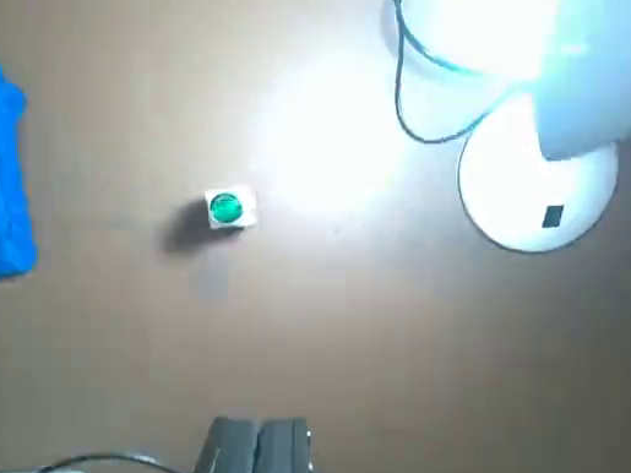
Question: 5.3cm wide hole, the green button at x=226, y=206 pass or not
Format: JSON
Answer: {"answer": true}

